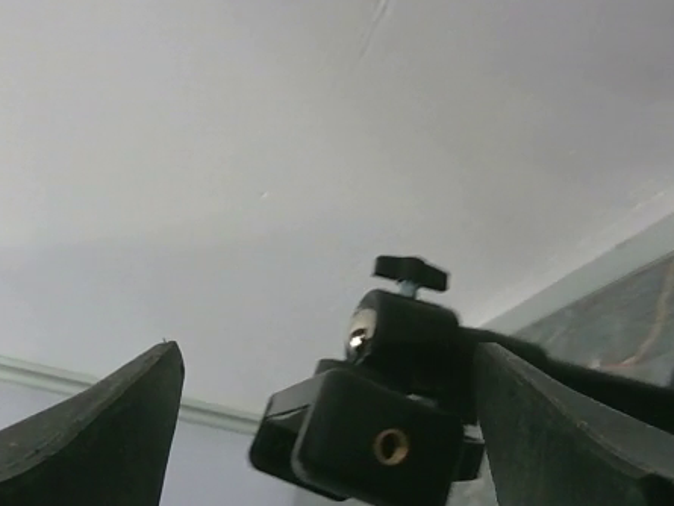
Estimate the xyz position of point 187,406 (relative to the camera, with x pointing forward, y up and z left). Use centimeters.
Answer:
(87.9, -23.0, 22.4)

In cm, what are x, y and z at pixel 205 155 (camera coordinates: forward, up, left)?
(34.7, 5.7, 7.7)

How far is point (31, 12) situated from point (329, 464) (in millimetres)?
260

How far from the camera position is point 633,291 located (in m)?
0.32

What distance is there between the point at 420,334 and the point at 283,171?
209mm

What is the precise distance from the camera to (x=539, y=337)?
0.39 m

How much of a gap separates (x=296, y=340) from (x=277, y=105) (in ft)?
1.09

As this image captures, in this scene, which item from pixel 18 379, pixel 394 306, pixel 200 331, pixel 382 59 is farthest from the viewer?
pixel 18 379

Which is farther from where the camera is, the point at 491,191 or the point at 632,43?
the point at 491,191

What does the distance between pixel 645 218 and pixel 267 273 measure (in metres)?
0.27

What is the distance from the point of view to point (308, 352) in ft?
2.01

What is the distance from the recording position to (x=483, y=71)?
26.0 cm

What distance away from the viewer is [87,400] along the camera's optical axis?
10.1cm

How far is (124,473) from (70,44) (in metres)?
0.25

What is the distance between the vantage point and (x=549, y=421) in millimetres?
96

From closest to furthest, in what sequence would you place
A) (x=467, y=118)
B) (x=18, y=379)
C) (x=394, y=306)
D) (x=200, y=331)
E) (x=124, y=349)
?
1. (x=394, y=306)
2. (x=467, y=118)
3. (x=200, y=331)
4. (x=124, y=349)
5. (x=18, y=379)

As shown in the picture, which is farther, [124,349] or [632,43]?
[124,349]

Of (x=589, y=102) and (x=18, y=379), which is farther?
(x=18, y=379)

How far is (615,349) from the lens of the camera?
0.32 metres

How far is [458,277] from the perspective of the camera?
0.42 meters

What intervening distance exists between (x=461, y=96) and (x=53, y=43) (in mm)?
197

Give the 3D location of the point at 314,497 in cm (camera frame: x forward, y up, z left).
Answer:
(73.5, -30.8, 2.8)

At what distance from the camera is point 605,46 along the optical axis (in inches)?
9.38
